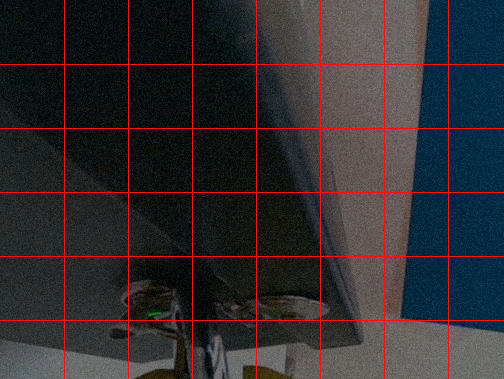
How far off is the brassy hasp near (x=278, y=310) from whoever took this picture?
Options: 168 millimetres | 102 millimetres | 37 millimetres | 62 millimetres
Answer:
102 millimetres
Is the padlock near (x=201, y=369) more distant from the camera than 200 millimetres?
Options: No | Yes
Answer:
No
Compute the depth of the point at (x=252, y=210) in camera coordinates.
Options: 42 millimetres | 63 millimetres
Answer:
63 millimetres
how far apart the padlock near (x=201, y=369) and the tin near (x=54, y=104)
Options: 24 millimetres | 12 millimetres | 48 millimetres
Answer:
48 millimetres
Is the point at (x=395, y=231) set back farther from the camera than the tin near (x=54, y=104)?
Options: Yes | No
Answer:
Yes
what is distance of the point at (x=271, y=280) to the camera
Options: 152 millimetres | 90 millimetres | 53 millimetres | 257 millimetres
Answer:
90 millimetres
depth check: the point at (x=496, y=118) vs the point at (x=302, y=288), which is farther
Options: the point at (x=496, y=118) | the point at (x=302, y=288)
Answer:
the point at (x=496, y=118)
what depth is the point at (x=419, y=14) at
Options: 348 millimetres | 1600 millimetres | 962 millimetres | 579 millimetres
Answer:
579 millimetres
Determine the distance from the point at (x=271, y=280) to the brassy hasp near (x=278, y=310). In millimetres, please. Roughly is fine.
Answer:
15 millimetres.
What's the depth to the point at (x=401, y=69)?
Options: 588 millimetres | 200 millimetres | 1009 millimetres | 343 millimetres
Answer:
588 millimetres
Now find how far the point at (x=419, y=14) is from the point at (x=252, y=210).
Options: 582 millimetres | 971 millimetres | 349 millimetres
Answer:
582 millimetres
